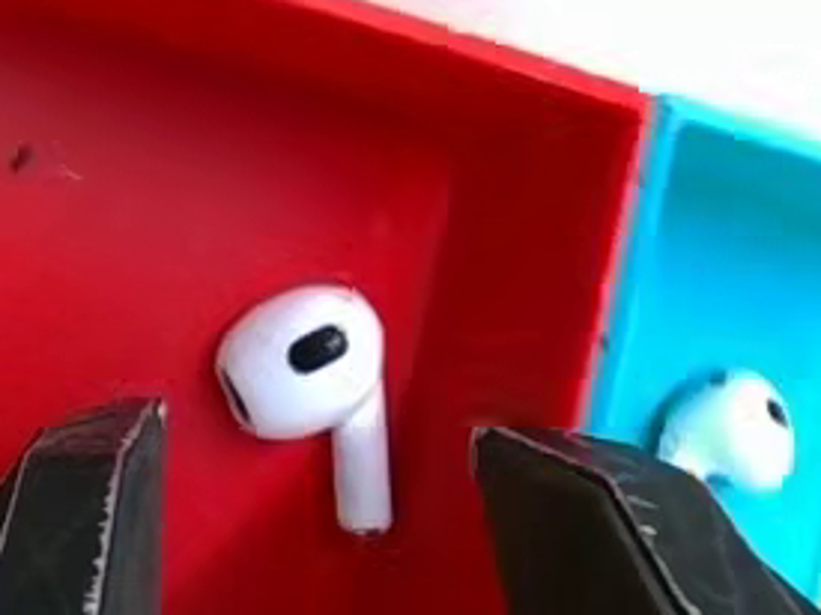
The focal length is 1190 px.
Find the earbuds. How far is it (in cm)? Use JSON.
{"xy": [308, 383], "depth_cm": 13.1}
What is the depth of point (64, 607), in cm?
6.8
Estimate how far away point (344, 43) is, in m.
0.111
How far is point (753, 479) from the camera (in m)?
0.151
